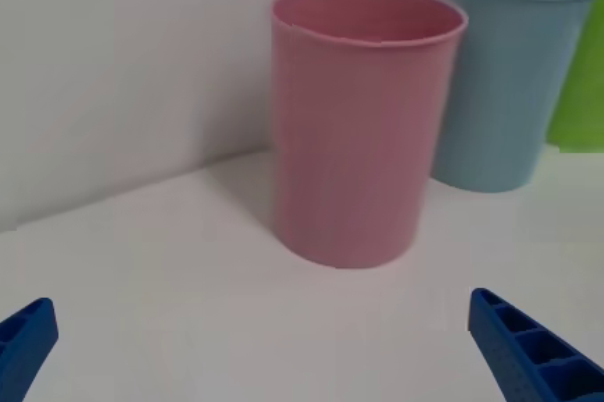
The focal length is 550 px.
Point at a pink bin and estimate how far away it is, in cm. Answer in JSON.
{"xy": [359, 102], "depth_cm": 41.5}
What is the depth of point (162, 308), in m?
0.47
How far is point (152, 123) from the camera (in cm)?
59.1
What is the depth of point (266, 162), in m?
0.66
